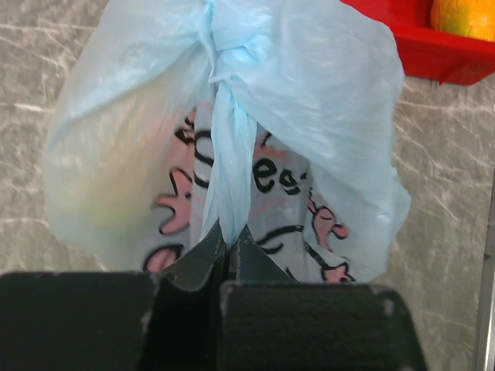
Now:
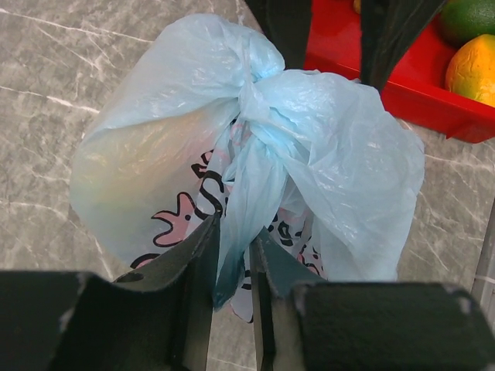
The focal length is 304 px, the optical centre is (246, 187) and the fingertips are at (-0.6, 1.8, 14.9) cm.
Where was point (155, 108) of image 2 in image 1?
[123, 78]
